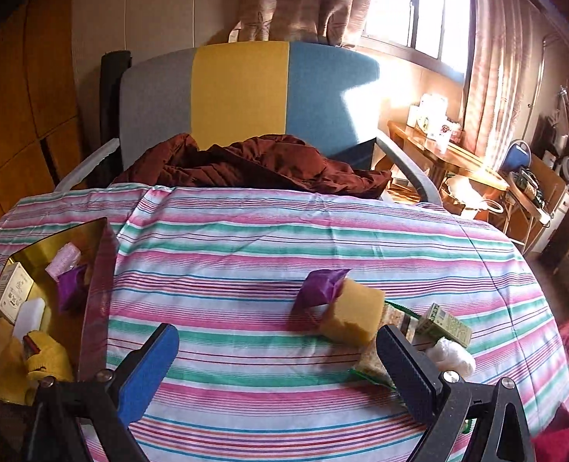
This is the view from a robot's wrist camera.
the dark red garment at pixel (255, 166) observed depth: 517 mm.
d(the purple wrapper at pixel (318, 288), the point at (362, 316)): 55 mm.
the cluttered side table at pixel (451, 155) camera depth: 819 mm.
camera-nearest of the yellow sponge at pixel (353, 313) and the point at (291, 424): The point at (291, 424).
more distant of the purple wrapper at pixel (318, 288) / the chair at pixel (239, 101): The chair.
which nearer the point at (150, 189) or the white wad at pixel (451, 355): The white wad at pixel (451, 355).
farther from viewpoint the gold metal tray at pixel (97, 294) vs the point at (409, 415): The gold metal tray at pixel (97, 294).
